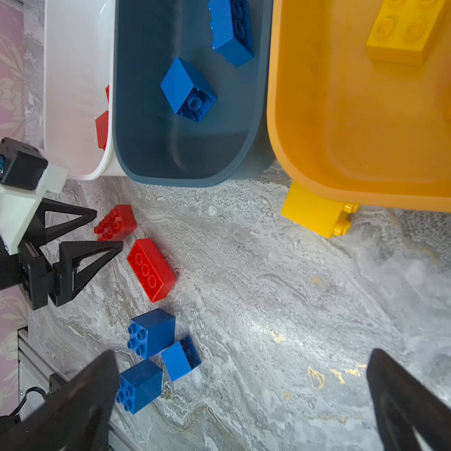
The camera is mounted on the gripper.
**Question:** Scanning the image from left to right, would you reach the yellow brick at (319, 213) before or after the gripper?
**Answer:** after

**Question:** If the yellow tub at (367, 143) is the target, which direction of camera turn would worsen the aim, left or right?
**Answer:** left

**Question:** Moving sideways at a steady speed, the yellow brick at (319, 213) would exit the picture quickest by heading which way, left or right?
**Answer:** right

